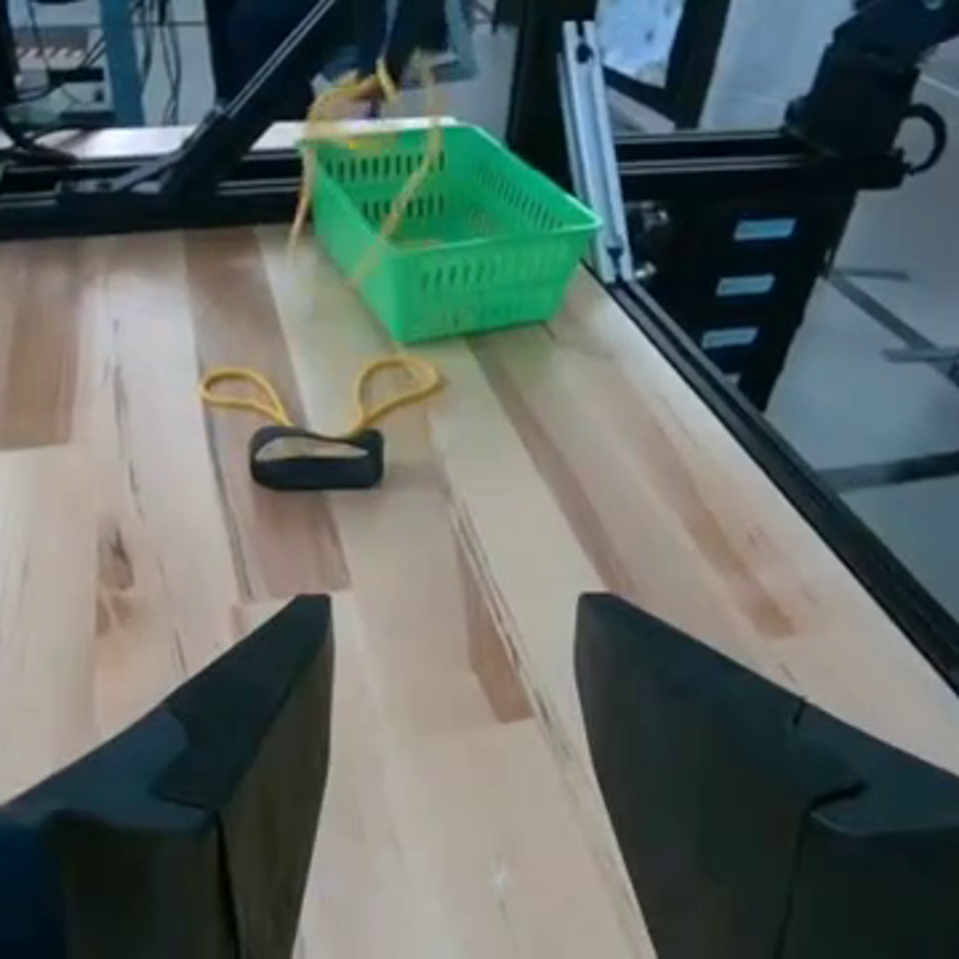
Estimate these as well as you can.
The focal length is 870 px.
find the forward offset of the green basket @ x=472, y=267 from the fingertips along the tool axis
Approximately 31.9 cm
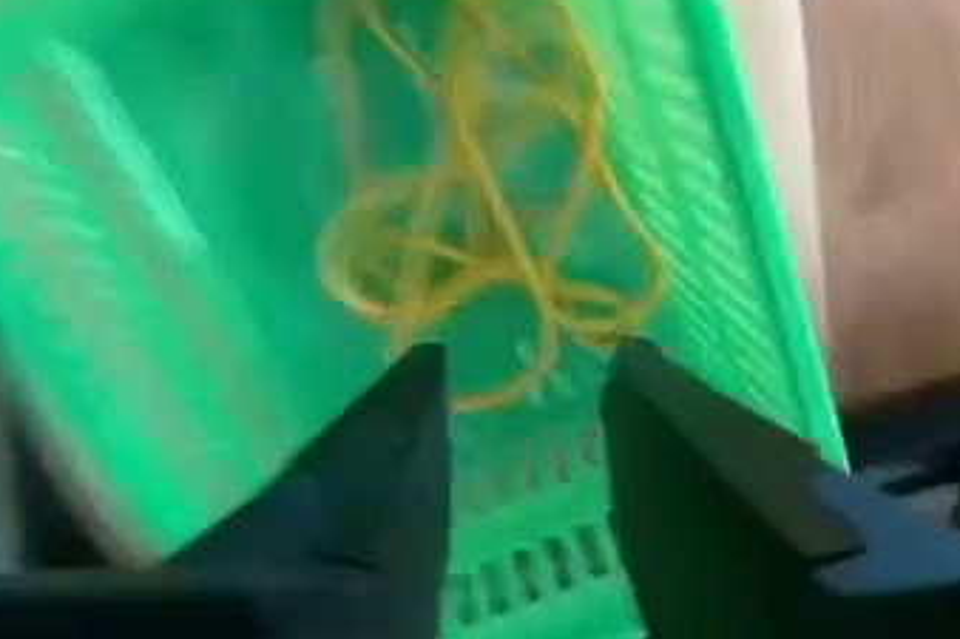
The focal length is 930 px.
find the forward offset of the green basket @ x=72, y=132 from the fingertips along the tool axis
Approximately 6.4 cm
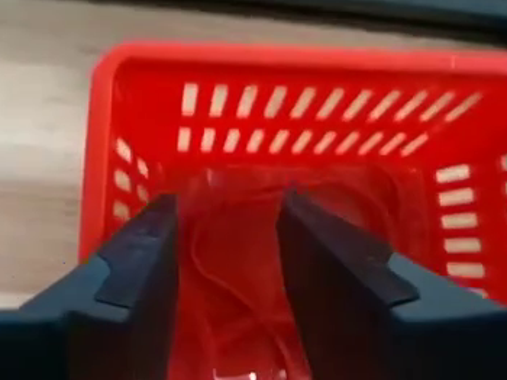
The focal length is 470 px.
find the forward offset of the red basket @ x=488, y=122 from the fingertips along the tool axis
Approximately 2.0 cm
